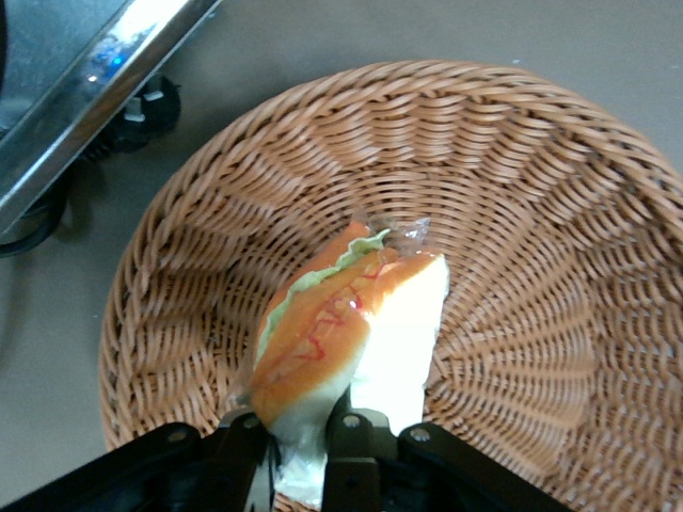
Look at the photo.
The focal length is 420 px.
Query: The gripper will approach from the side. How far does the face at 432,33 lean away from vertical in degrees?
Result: 90 deg
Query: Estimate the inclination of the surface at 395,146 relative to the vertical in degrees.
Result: 29 deg
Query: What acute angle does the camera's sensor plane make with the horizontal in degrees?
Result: 6 deg
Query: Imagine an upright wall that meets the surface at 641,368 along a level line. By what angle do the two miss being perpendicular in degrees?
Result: 59 deg
